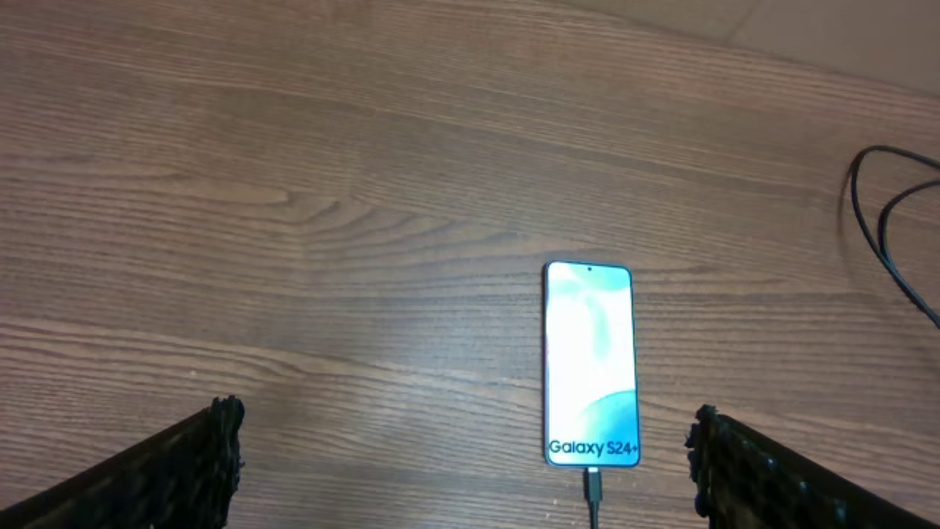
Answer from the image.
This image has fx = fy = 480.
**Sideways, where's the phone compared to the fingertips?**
Right: 3.7 inches.

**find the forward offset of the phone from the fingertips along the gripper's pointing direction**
8.3 inches.

